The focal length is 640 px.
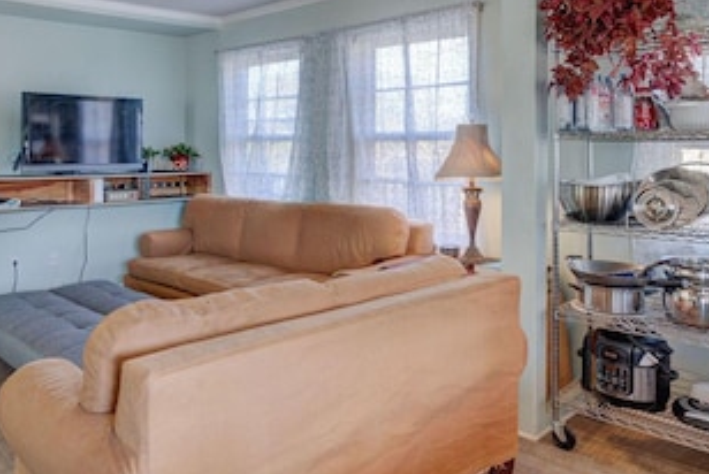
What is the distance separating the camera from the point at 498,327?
2435 mm

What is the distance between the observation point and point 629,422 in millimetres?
2899

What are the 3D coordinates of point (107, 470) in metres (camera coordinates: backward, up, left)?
(-1.43, -0.50, 0.55)

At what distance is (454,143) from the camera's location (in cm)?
377

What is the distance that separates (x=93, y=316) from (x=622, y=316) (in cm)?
256

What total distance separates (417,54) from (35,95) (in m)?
2.89

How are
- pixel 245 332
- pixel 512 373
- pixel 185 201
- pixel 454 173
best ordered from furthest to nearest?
1. pixel 185 201
2. pixel 454 173
3. pixel 512 373
4. pixel 245 332

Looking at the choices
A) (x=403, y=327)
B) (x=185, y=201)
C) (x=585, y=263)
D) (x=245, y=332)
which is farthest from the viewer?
(x=185, y=201)

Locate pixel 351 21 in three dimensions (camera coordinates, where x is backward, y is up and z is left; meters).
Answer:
(-4.52, 1.58, 0.03)

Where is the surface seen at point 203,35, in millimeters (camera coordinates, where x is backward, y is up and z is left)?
(-5681, 1890, 1418)

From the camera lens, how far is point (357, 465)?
6.34 feet

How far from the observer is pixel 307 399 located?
68.7 inches

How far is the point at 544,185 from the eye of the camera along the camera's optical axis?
2.98 metres

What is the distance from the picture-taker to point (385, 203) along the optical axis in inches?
176

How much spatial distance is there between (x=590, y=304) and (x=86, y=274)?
405 centimetres

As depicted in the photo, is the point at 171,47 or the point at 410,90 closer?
the point at 410,90

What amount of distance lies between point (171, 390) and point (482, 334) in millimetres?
1255

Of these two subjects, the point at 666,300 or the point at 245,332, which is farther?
the point at 666,300

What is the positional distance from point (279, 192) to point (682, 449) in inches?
125

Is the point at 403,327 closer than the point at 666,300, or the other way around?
the point at 403,327

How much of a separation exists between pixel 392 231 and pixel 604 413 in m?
1.49

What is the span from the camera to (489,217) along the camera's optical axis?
13.2 feet

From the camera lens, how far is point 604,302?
2.83 m
